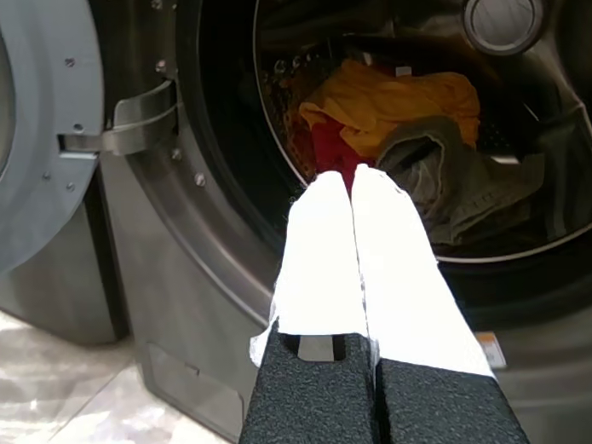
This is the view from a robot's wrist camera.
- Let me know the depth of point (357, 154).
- About 78.0 cm.
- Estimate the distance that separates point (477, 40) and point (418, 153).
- Straight line: 20.9 cm.
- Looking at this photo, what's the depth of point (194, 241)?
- Point (194, 241) sits about 59.6 cm away.
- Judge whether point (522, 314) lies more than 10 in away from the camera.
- Yes
